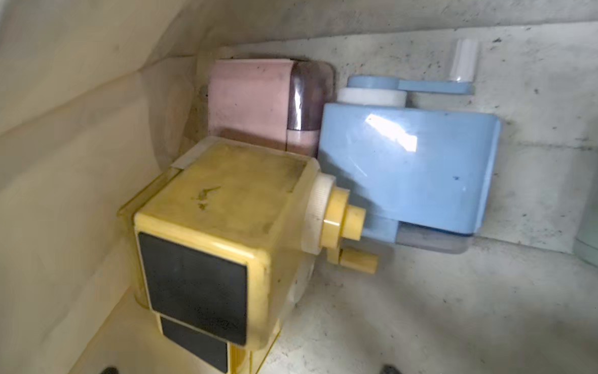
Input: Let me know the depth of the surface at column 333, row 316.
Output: 19.7 cm
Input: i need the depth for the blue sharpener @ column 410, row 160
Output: 16.8 cm
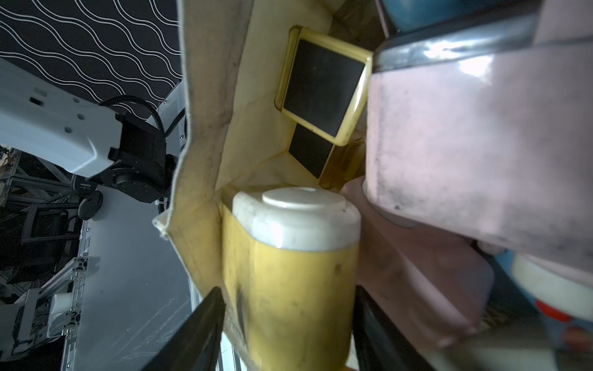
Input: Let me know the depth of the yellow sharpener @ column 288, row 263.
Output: 7.0 cm
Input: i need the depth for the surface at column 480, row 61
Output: 4.9 cm
